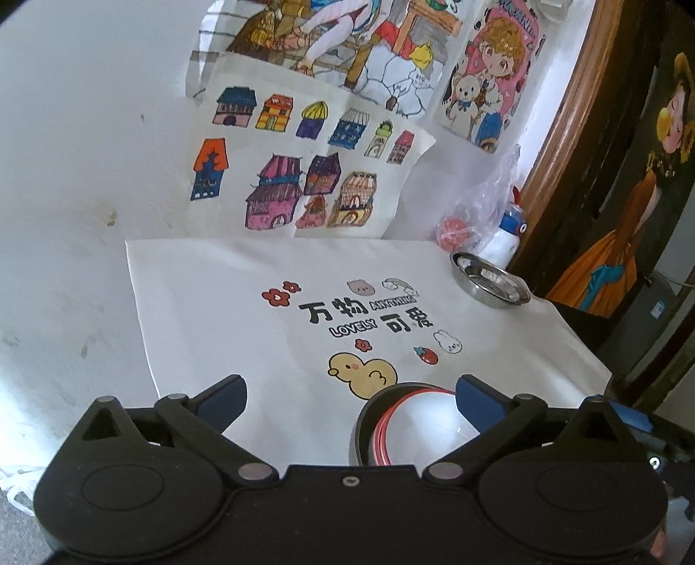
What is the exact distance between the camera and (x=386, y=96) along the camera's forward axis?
40.9cm

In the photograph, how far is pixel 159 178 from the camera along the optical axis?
308mm

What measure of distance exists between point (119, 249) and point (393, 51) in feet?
1.488

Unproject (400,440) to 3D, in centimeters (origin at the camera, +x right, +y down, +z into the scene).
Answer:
(3.2, 9.1, 19.5)

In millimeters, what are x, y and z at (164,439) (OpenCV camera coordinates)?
(-55, 41, 79)

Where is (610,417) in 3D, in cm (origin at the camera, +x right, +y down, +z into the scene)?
(7.4, 3.3, 6.5)

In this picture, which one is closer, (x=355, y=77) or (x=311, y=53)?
(x=311, y=53)

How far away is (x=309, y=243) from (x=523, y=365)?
1.217 feet

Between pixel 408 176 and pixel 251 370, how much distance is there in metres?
0.447

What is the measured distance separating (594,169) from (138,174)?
1.067 m

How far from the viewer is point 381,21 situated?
31.4 centimetres

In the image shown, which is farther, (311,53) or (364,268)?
(364,268)

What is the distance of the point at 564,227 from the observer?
31.77 inches

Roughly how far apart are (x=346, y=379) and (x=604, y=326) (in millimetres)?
1549

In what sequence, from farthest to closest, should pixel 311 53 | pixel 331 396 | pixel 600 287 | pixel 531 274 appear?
pixel 600 287
pixel 531 274
pixel 311 53
pixel 331 396

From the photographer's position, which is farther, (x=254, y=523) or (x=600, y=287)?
(x=600, y=287)

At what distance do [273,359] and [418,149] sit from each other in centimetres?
43.2

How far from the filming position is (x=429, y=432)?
0.212 m

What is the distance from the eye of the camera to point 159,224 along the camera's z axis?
1.125 ft

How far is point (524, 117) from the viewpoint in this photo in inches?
24.52

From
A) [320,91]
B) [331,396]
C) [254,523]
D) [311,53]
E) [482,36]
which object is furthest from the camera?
[482,36]

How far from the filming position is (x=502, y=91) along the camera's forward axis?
0.524m

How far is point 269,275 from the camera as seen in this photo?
38.1 cm
